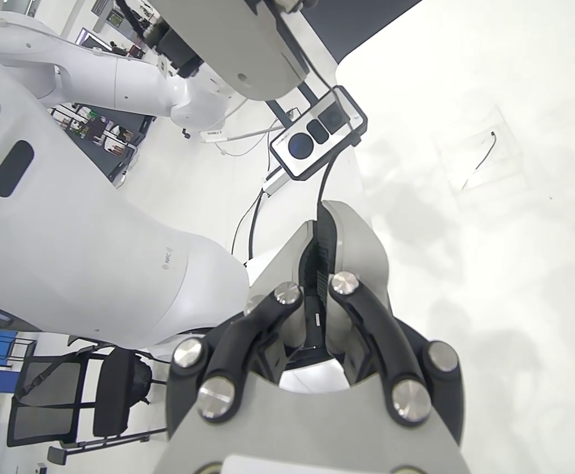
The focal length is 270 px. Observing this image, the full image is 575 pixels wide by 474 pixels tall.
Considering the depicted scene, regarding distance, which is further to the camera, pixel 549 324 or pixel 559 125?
pixel 559 125

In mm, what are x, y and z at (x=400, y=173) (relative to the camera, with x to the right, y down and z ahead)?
(194, -106, 424)

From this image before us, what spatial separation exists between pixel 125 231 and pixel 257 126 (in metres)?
2.070

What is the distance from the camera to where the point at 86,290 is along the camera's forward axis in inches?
14.31

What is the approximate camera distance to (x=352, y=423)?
0.057m

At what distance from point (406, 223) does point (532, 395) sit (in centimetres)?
24.2

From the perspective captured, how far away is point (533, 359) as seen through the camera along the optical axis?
0.825 ft

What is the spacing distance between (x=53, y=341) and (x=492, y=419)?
15.141ft

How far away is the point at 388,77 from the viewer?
1.672 feet

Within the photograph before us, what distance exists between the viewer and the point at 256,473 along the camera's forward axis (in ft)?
0.169

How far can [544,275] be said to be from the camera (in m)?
0.264

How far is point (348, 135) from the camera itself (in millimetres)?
173

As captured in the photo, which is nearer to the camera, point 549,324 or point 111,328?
point 549,324

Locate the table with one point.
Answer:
(501, 282)

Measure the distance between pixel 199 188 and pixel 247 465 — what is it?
2711 millimetres

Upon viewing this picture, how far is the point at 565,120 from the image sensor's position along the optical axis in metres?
0.288

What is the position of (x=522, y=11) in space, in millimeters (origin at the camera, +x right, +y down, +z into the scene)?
(393, -378, 362)
